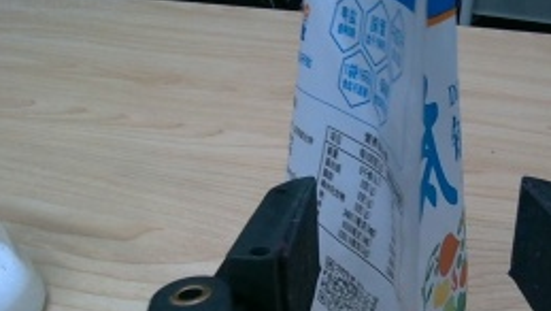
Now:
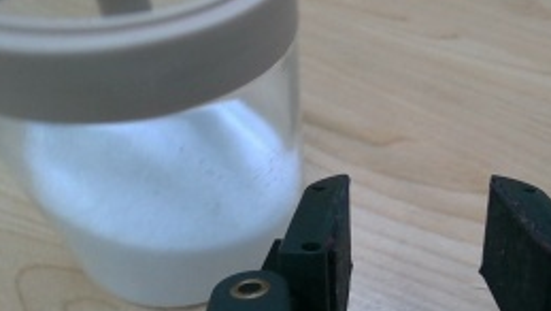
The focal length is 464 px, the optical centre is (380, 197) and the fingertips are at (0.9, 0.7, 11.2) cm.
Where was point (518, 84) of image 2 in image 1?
[264, 160]
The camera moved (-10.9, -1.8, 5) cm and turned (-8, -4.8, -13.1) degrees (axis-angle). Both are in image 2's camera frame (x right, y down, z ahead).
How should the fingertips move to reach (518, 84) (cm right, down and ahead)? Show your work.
Match in image 1: (264, 160)
Lens distortion: small
With the camera's turn undone = (264, 160) rotated by (8, 4.8, 13.1) degrees = (321, 74)
Parallax in x = 321 − 518 = -197 px
Pixels from centre = 321 − 380 = -59 px
Depth = (focal length × move right − pixels from centre × move ahead) ÷ parallax = (464 × (-10.9) − (-59) × 5) ÷ (-197) = (-5057.6 − (-295)) ÷ (-197) = -4762.6 ÷ (-197) = 24.2 cm
Right of the camera = (x − centre x) × depth ÷ focal length = (518 − 380) × 24.2 ÷ 464 = 7.2 cm
Down from the camera = (y − centre y) × depth ÷ focal length = (84 − 197) × 24.2 ÷ 464 = -5.9 cm
Offset = (right, down, depth) − fingertips = (7.2, -5.9, 24.2) − (0.9, 0.7, 11.2) = (6.3, -6.6, 13.0) cm
Is that point where the fingertips would close? no
